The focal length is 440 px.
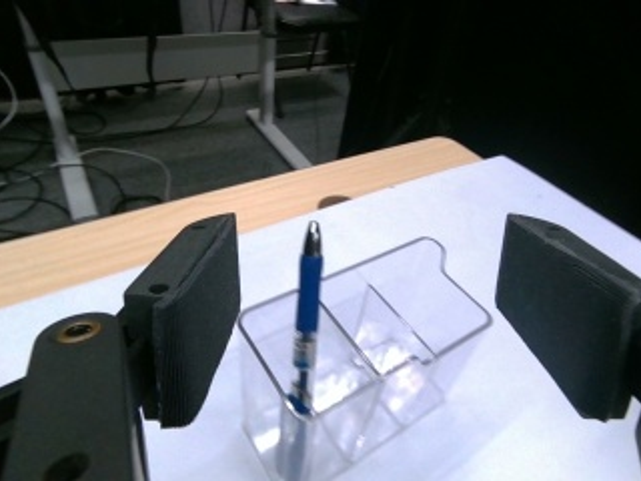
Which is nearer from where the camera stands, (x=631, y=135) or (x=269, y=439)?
(x=269, y=439)

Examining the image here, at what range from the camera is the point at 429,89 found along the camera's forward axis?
1.371 m

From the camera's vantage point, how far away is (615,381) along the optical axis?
0.072 metres

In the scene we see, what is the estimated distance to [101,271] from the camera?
37.7cm

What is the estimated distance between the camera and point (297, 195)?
1.598 ft

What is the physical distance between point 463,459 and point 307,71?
2.388 m

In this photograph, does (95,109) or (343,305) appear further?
(95,109)

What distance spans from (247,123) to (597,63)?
4.329ft

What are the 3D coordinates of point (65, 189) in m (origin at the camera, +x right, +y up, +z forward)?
(-0.811, 0.163, 1.416)

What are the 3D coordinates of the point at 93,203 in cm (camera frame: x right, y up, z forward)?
(-68.1, 11.2, 133.4)

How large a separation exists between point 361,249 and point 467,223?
12.7 centimetres

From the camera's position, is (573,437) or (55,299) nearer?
(573,437)

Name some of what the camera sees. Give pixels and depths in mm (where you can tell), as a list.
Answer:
- organizer (417,351)
- pen (307,301): 209 mm

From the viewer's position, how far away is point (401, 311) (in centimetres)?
29.0

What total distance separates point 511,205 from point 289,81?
1.992 metres

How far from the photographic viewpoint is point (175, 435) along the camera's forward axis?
0.260m

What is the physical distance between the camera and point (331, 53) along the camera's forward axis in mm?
2488

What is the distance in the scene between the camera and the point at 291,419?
0.582ft
